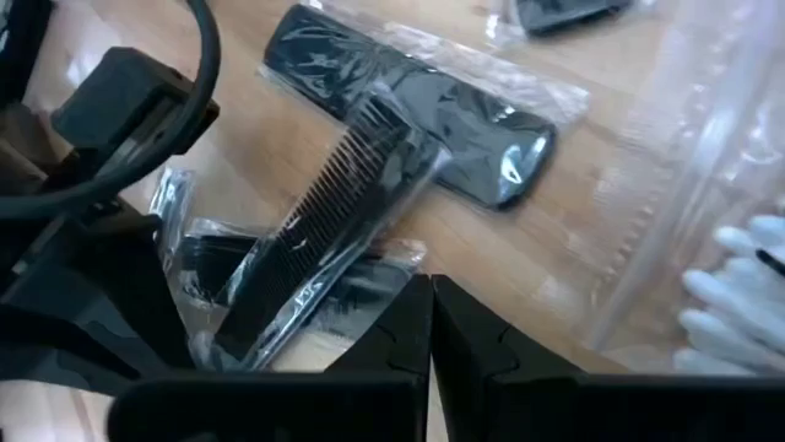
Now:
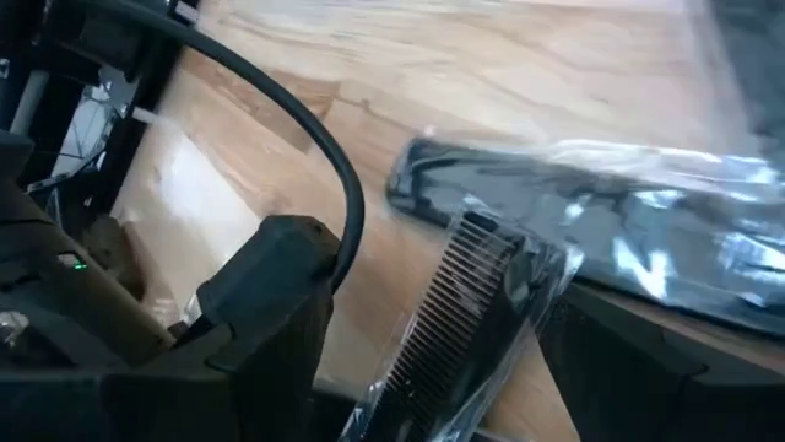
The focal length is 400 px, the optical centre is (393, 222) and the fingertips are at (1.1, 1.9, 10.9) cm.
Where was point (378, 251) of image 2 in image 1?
[265, 113]
